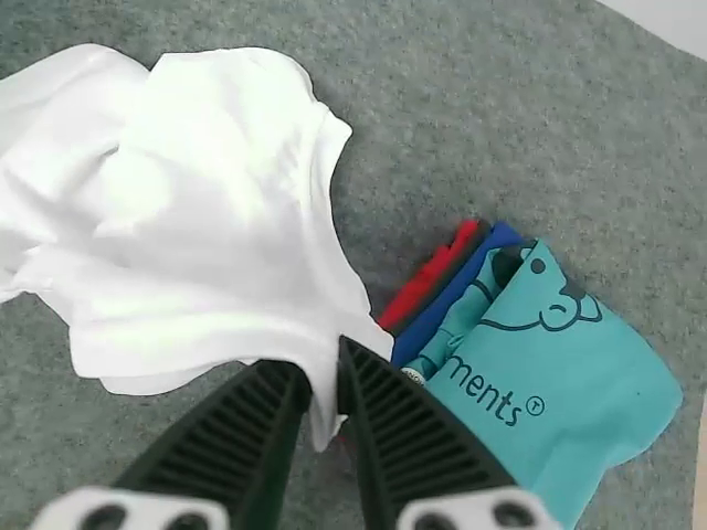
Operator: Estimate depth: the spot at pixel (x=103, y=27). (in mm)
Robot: 309
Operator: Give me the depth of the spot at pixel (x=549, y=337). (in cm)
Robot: 30.0
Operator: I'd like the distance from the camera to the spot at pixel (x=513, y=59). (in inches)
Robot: 16.2
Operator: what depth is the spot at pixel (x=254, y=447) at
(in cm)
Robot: 9.1
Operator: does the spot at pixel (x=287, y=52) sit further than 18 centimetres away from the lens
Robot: yes
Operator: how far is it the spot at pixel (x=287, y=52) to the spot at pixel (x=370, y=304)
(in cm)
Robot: 18.3
